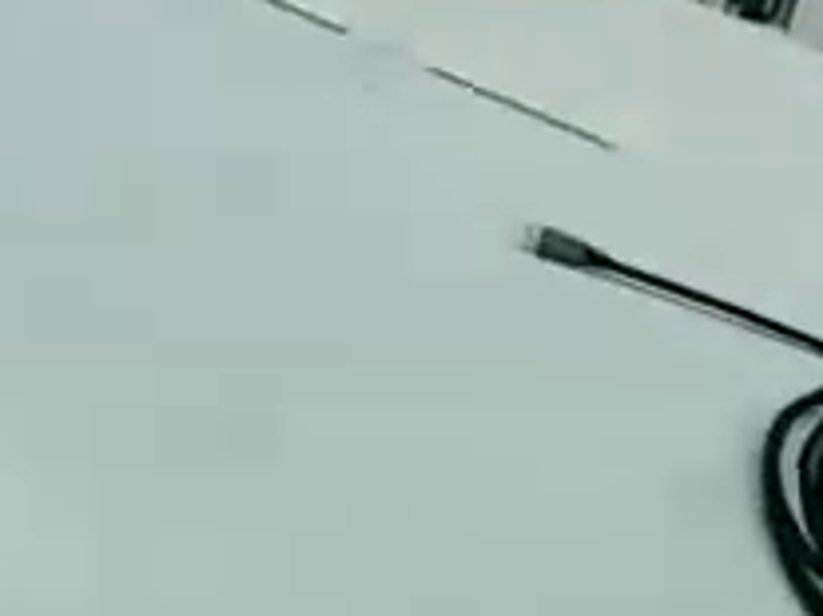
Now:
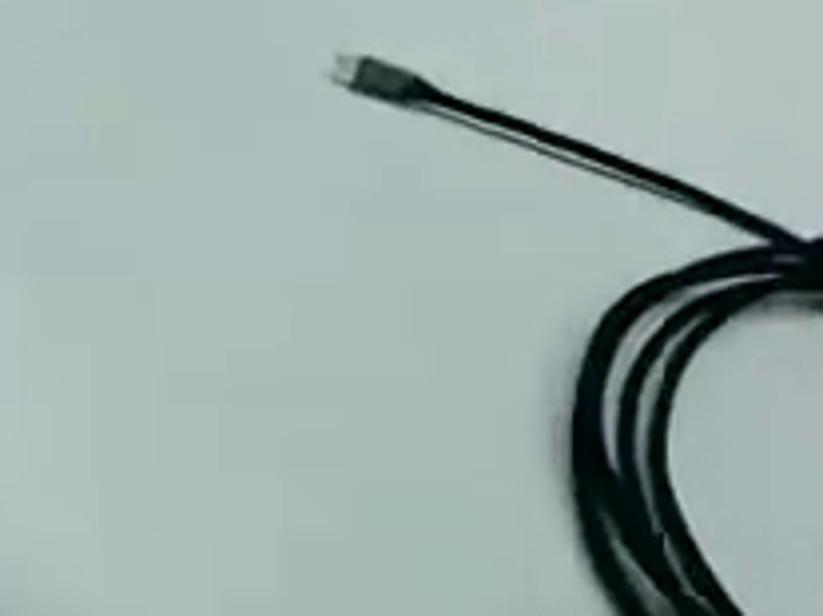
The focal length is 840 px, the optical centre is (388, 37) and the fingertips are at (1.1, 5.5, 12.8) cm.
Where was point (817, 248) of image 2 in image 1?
out of view
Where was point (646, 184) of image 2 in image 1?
[770, 333]
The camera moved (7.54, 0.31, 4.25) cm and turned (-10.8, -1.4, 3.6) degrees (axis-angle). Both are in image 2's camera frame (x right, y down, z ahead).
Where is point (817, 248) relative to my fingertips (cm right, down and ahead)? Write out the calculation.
In image 1: out of view, so can't triangulate
Depth by eye ≈ 22.7 cm
Right of the camera ≈ 13.1 cm
Down from the camera ≈ 6.5 cm
Offset = (right, down, depth) - fingertips = (13.1, 6.5, 22.7) - (1.1, 5.5, 12.8) = (12.0, 1.0, 9.9) cm
Would the fingertips close on that exact spot? no
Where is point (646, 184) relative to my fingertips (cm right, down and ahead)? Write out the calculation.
In image 1: (770, 333)
Lens distortion: too large to triangulate
Depth by eye ≈ 25.5 cm
Right of the camera ≈ 8.2 cm
Down from the camera ≈ 4.7 cm
Offset = (right, down, depth) - fingertips = (8.2, 4.7, 25.5) - (1.1, 5.5, 12.8) = (7.1, -0.8, 12.7) cm
Would the fingertips close on that exact spot? no
